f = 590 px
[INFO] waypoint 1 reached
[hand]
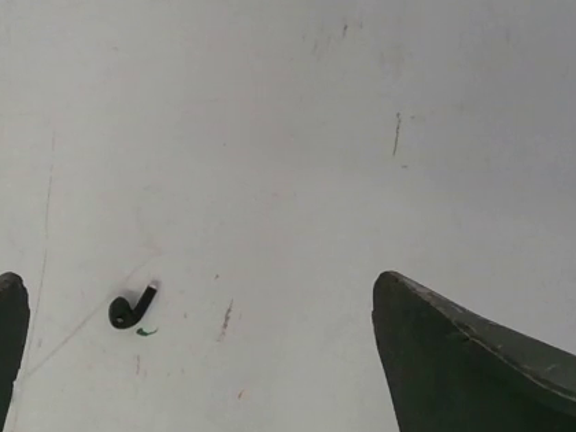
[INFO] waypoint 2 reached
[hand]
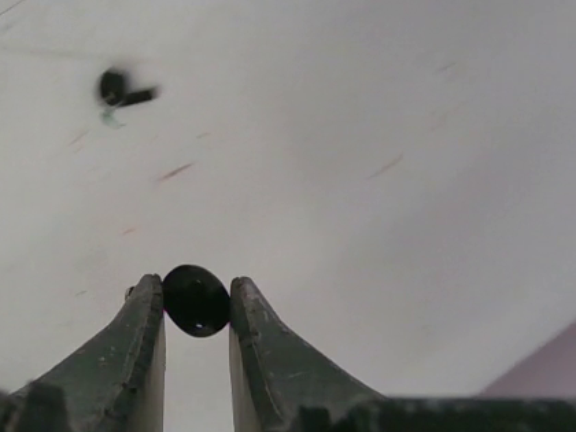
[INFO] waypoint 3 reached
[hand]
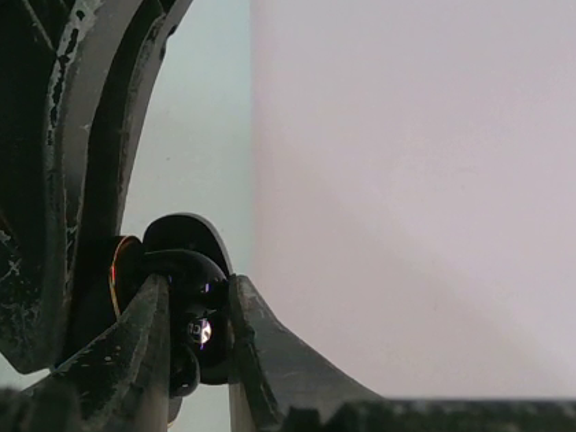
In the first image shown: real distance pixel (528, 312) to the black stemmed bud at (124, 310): 21.3 cm
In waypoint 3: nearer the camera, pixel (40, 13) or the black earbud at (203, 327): pixel (40, 13)
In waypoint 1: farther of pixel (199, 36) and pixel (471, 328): pixel (199, 36)
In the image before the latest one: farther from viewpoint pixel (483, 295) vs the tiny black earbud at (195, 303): pixel (483, 295)
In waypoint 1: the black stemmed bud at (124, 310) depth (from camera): 32.2 cm
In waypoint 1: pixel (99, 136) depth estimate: 35.2 cm
